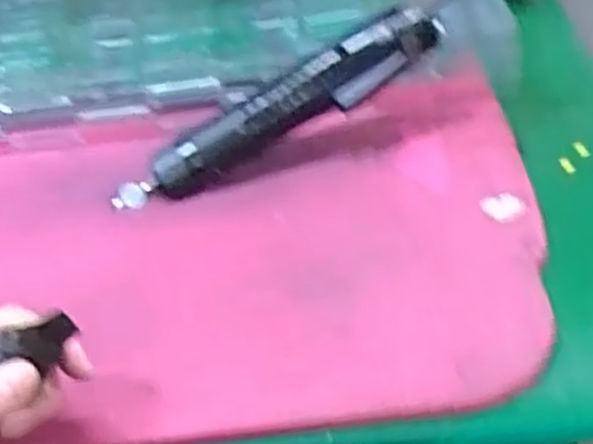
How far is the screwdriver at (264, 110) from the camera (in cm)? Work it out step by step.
Edges: (115, 208), (439, 20)
Real size parallel to the image plane ≈ 23.6 cm
Apparent size = √((439 − 115)² + (208 − 20)²) = 375 px
Focal length ≈ 880 px
Distance = focal length × real size ÷ apparent size = 880 × 23.6 ÷ 375 = 55.4 cm
